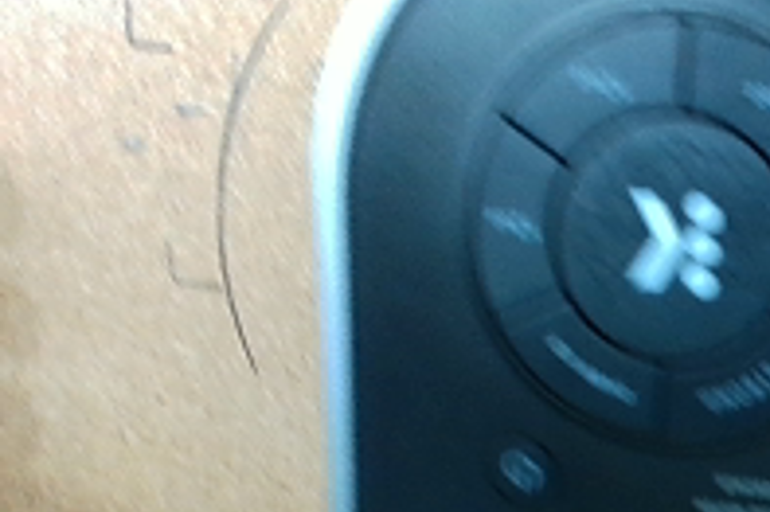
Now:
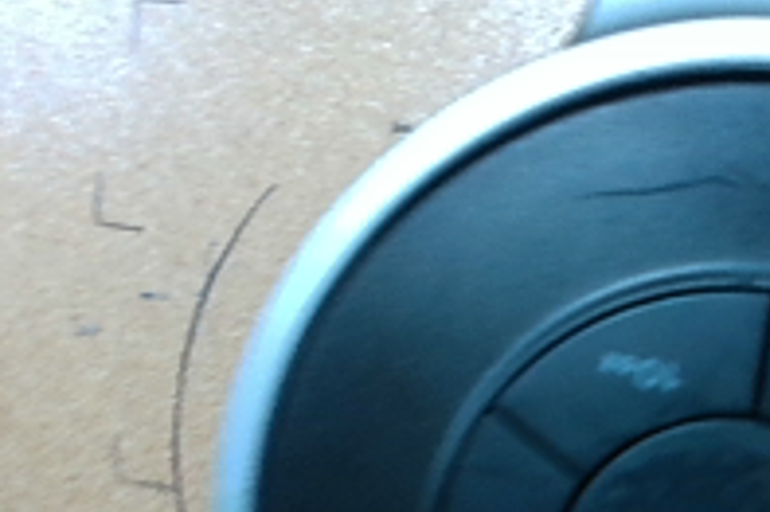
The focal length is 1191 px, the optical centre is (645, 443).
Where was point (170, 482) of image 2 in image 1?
[219, 282]
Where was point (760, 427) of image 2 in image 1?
[681, 115]
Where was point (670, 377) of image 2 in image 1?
[618, 83]
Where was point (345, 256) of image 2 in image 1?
[388, 11]
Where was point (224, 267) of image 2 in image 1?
[247, 78]
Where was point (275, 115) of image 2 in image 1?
out of view
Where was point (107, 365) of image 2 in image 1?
[152, 177]
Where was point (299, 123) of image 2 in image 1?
out of view
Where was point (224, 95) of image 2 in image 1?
out of view
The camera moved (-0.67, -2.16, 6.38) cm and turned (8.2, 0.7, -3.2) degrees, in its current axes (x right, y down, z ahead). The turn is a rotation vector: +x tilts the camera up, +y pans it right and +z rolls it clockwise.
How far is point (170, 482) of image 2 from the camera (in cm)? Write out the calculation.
In image 1: (219, 282)
Lens distortion: small
With the camera's turn undone = (219, 282) rotated by (-8.2, -0.7, 3.2) degrees = (212, 429)
Parallax in y = 429 - 482 = -53 px
Pixels from centre = 429 - 443 = -14 px
Depth = (focal length * move down - pixels from centre * move ahead) / parallax = (1191 * (-2.16) - (-14) * 6.38) / (-53) = (-2572.56 - (-89.32)) / (-53) = -2483.24 / (-53) = 46.9 cm
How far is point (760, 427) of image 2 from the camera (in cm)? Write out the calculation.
In image 1: (681, 115)
Lens distortion: small
With the camera's turn undone = (681, 115) rotated by (-8.2, -0.7, 3.2) degrees = (679, 295)
Parallax in y = 295 - 427 = -132 px
Pixels from centre = 295 - 443 = -148 px
Depth = (focal length * move down - pixels from centre * move ahead) / parallax = (1191 * (-2.16) - (-148) * 6.38) / (-132) = (-2572.56 - (-944.24)) / (-132) = -1628.32 / (-132) = 12.3 cm
